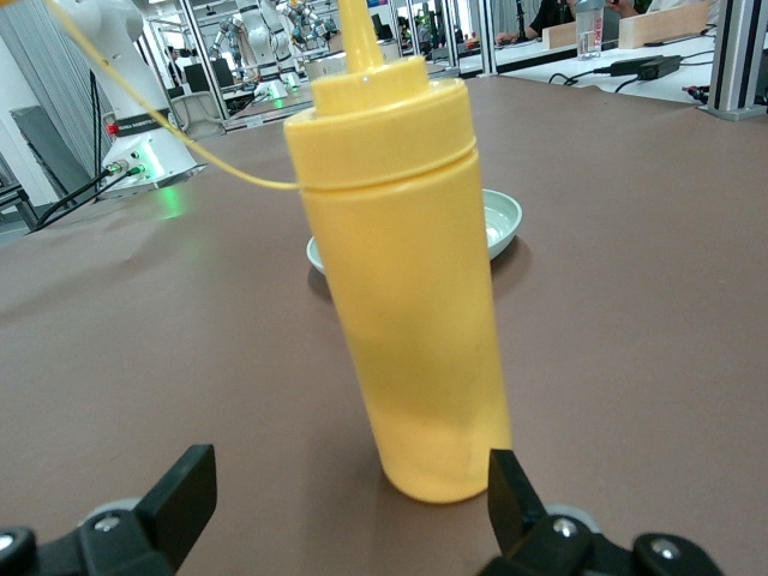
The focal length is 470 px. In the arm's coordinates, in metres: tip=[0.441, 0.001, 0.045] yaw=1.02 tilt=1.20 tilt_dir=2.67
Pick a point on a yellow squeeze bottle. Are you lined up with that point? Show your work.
Yellow squeeze bottle: at (382, 149)
Where the gripper would land if lowered vertically: (389, 551)
Offset right in the picture ~ 0.032 m
Offset up in the picture ~ 0.017 m
Picture right, in the arm's axes = (cos(yaw), sin(yaw)) = (cos(1.02), sin(1.02)) = (0.523, 0.852)
Picture up, in the arm's axes = (-sin(yaw), cos(yaw)) = (-0.852, 0.523)
Move = offset right * picture right + offset up * picture up = 0.032 * (0.523, 0.852) + 0.017 * (-0.852, 0.523) = (0.002, 0.036) m
New position = tip + move = (0.441, 0.001) + (0.002, 0.036) = (0.443, 0.037) m
Distance to move = sqrt(0.002**2 + 0.036**2) = 0.036 m
Lined up (within 0.02 m)? 0.036 >= 0.02, so no
